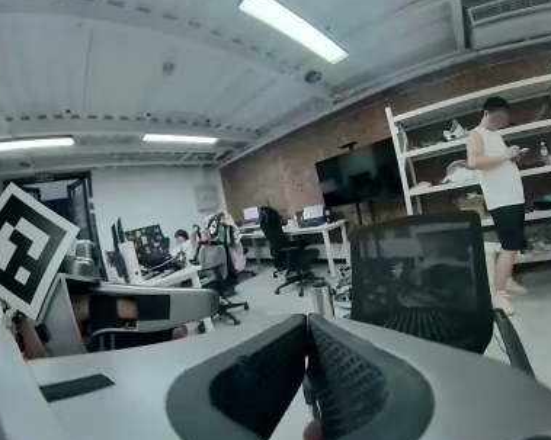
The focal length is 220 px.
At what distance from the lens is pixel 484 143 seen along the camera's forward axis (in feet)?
4.066

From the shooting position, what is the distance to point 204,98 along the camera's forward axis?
3145mm

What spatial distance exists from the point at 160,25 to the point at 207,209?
4.747 meters

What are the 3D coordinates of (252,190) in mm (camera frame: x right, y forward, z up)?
(-561, 5261, 688)

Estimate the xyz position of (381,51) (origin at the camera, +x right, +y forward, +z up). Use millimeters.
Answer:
(1401, 2346, 2347)

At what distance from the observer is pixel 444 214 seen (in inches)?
26.00

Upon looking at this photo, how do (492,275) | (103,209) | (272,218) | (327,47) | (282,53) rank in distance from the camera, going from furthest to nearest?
(103,209) → (272,218) → (282,53) → (327,47) → (492,275)

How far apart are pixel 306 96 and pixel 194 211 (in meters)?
3.964

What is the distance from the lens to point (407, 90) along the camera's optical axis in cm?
255.0

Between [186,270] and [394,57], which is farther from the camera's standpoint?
[394,57]

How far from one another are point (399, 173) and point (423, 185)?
0.349 metres

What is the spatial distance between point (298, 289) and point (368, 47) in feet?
11.441

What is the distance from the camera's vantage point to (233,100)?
341.2cm

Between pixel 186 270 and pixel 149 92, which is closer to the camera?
pixel 186 270

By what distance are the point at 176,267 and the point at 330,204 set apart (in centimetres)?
232.8

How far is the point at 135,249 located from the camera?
1796mm

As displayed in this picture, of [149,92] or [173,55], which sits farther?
[149,92]

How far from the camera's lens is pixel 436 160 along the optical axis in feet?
7.995

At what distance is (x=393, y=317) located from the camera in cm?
70.6

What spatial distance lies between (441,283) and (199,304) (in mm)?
789

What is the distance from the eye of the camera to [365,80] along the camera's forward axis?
118.16 inches

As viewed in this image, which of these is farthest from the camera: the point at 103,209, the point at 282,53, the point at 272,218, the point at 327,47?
the point at 103,209

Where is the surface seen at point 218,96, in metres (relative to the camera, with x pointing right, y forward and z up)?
(-0.934, 3.183, 1.921)
